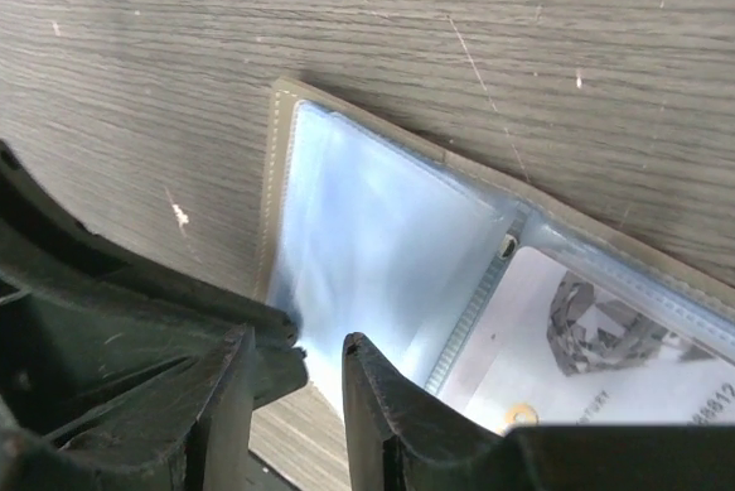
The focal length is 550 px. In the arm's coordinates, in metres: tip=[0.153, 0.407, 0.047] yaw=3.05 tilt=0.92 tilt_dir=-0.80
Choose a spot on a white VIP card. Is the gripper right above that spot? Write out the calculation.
White VIP card: at (567, 359)
Spot straight below the gripper: (358, 317)
Gap right in the picture: about 0.062 m
Gap up in the picture: about 0.008 m, after correcting for the viewing angle (in raw pixels, the point is below the landing spot)
Picture right, in the arm's axes = (cos(yaw), sin(yaw)) = (cos(3.05), sin(3.05)) = (-0.996, 0.091)
Picture up, in the arm's axes = (-sin(yaw), cos(yaw)) = (-0.091, -0.996)
Move = gap right * picture right + gap up * picture up = 0.062 * (-0.996, 0.091) + 0.008 * (-0.091, -0.996) = (-0.062, -0.002) m
Goal = tip + move = (0.153, 0.407) + (-0.062, -0.002) = (0.091, 0.405) m
Length of the move = sqrt((-0.062)^2 + (-0.002)^2) = 0.062 m
Lined up (within 0.02 m)? 0.062 >= 0.02, so no
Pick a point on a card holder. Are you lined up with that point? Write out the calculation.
Card holder: at (549, 325)
Spot straight below the gripper: (358, 317)
Gap right in the picture: about 0.056 m
Gap up in the picture: about 0.014 m
Picture right, in the arm's axes = (cos(yaw), sin(yaw)) = (cos(3.05), sin(3.05)) = (-0.996, 0.091)
Picture up, in the arm's axes = (-sin(yaw), cos(yaw)) = (-0.091, -0.996)
Move = gap right * picture right + gap up * picture up = 0.056 * (-0.996, 0.091) + 0.014 * (-0.091, -0.996) = (-0.057, -0.009) m
Goal = tip + move = (0.153, 0.407) + (-0.057, -0.009) = (0.096, 0.398) m
Length of the move = sqrt((-0.057)^2 + (-0.009)^2) = 0.058 m
Lined up (within 0.02 m)? 0.058 >= 0.02, so no
